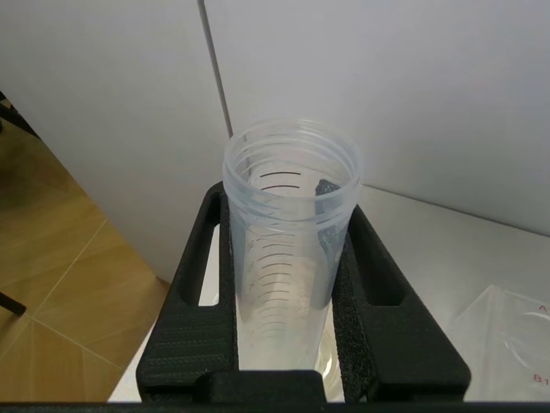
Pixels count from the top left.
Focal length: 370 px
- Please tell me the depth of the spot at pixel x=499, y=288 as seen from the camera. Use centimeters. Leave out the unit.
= 28.2
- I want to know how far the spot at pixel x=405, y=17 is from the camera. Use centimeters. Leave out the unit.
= 21.3
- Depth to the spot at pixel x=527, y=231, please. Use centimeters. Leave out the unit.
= 31.4
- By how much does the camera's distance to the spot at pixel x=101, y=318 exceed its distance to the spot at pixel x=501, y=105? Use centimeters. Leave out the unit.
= 83.5
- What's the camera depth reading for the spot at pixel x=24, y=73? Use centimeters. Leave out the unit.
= 46.2
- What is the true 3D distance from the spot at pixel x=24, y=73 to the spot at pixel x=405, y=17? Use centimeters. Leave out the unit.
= 48.2
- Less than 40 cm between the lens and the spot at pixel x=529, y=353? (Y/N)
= Y
